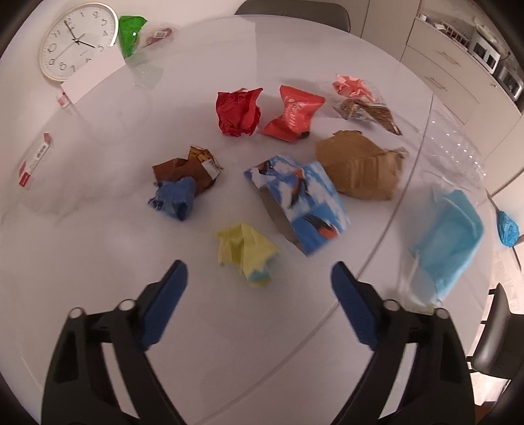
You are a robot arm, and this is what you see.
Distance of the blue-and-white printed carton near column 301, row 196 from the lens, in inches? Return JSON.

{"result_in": 5.9}

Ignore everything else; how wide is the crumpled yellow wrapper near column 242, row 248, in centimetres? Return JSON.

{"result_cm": 3.2}

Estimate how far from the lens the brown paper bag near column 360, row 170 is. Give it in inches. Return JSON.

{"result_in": 6.0}

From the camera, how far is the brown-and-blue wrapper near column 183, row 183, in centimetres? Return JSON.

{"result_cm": 15.0}

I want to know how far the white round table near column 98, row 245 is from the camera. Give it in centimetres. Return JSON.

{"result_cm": 17.0}

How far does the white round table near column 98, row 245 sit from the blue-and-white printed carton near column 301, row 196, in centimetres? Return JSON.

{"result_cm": 21.7}

